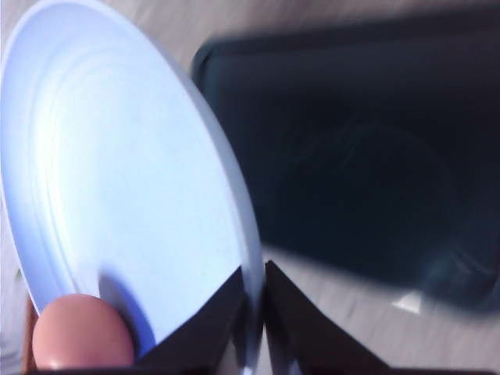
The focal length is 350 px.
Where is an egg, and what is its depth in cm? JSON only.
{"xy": [80, 332], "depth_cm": 17.7}
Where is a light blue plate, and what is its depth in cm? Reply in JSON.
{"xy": [126, 195], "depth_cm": 17.1}
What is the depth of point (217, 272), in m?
0.134
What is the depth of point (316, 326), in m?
0.079
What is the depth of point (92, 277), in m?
0.210
